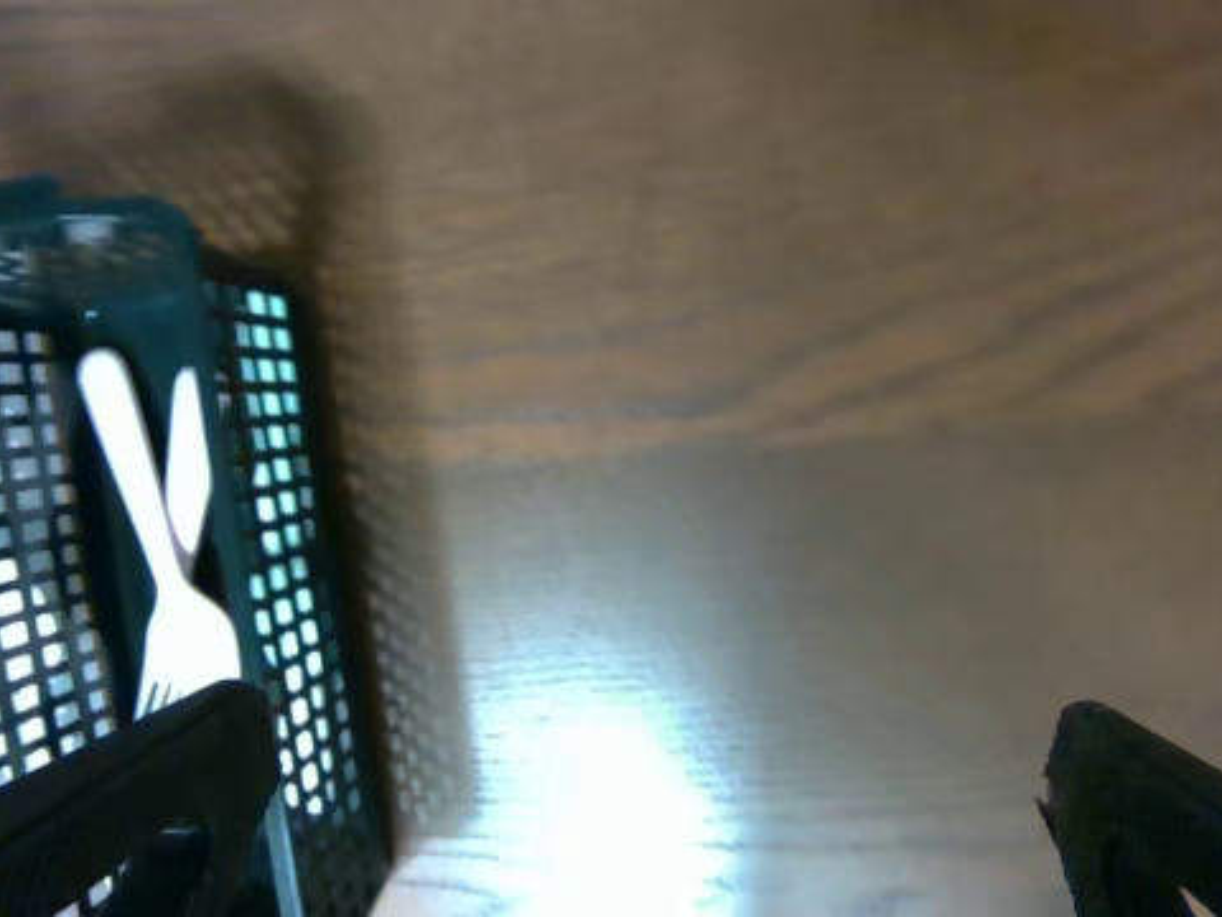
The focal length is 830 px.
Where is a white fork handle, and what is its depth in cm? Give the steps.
Pixel: (105, 378)
Edge pixels: (94, 353), (178, 583)
Size in the image = √((178 − 94)² + (583 − 353)²) = 245 px
True size ≈ 10.1 cm
Distance from the camera = focal length × true size ÷ size in the image = 830 × 10.1 ÷ 245 = 34.2 cm
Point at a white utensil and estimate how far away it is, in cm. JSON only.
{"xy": [189, 661], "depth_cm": 33.6}
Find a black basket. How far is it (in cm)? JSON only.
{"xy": [19, 278], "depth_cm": 29.4}
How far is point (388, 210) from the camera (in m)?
0.328
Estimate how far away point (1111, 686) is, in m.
0.308
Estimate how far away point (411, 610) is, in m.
0.342
